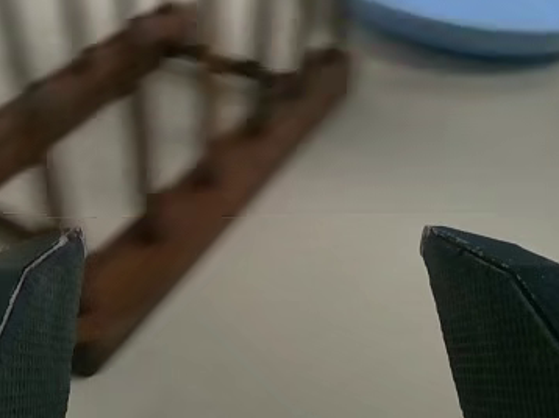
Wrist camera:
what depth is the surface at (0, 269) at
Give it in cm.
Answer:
7.6 cm.
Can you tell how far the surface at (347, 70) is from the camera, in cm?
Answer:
About 31.8 cm from the camera.
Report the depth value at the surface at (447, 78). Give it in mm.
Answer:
Roughly 340 mm.
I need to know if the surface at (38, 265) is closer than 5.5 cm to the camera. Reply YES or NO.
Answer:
NO
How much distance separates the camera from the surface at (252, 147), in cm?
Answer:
It's about 26.3 cm away.
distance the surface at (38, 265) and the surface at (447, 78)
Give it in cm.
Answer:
Roughly 29.8 cm in a straight line.
